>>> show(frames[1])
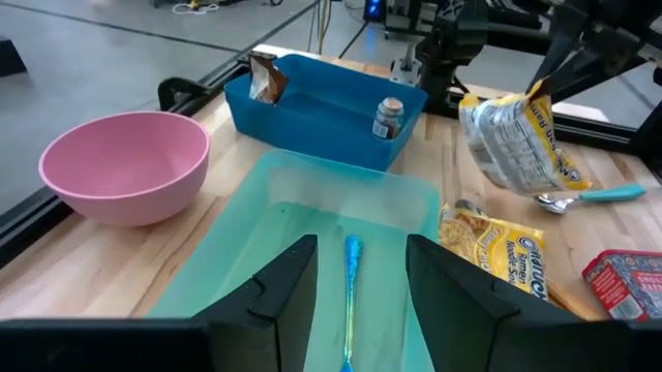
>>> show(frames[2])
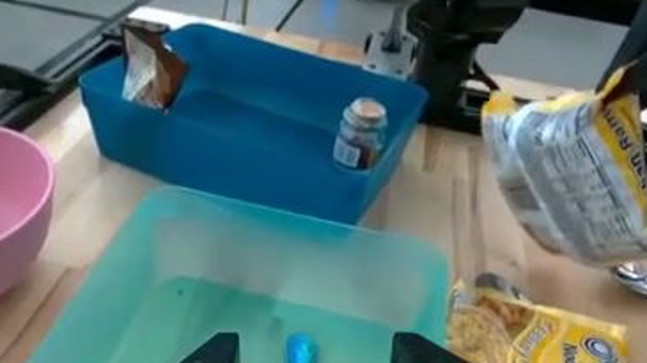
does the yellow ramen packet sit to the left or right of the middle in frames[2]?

right

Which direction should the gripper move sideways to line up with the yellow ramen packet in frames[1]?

right

